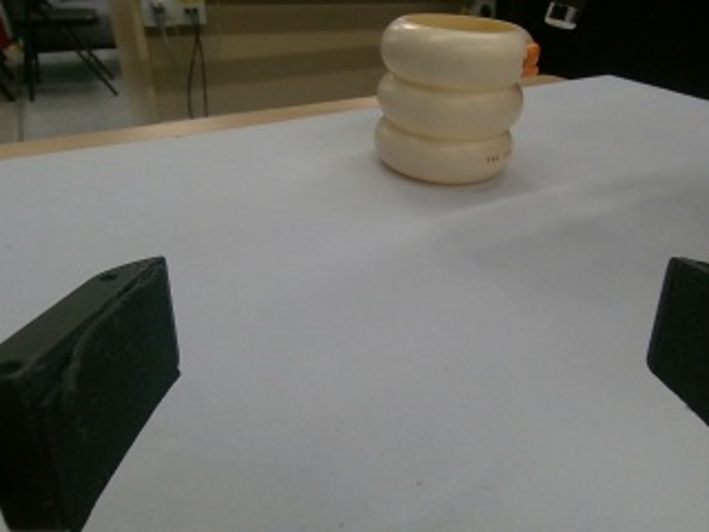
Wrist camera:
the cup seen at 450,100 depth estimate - 0.305 metres.
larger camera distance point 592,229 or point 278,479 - Point 592,229.
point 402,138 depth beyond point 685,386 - 0.247 metres.
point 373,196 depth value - 0.323 metres.
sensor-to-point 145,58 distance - 1.393 metres.
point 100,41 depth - 2.753 metres.
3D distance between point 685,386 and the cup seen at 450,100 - 0.253 metres.
